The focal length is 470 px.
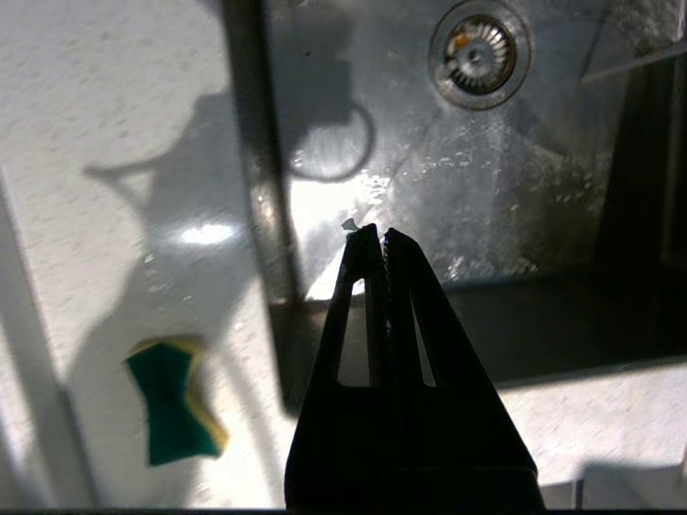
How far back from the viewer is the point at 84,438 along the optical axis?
0.347 metres

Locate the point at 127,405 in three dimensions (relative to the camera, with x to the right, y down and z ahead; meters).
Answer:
(-0.162, 0.111, 0.344)

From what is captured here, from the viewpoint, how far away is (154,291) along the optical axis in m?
0.325

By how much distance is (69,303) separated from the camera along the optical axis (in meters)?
0.321

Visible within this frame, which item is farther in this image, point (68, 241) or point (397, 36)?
point (397, 36)

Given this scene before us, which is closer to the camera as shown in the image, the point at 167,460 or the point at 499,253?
the point at 167,460

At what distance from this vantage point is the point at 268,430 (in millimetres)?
358

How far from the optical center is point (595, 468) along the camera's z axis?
0.402m

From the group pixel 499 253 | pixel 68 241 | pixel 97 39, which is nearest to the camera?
pixel 97 39

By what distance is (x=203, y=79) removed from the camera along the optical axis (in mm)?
293

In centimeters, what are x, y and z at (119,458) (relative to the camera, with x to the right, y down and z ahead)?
(-17.3, 15.5, 35.4)

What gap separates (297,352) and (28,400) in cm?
21.7

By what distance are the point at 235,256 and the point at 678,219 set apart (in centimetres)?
53.2

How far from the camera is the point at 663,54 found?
53.1 centimetres

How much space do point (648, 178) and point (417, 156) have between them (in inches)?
11.16

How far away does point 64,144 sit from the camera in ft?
0.964

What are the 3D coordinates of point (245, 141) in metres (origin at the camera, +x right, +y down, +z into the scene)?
(-0.067, -0.078, 0.317)

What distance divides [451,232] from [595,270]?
0.190 meters

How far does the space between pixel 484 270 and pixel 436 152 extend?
0.154 metres

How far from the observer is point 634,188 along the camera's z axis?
22.19 inches

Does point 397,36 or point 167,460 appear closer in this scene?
point 167,460

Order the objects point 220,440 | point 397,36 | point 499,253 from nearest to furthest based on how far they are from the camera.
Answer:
1. point 220,440
2. point 397,36
3. point 499,253

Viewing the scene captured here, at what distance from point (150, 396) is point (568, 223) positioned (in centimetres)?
49.7
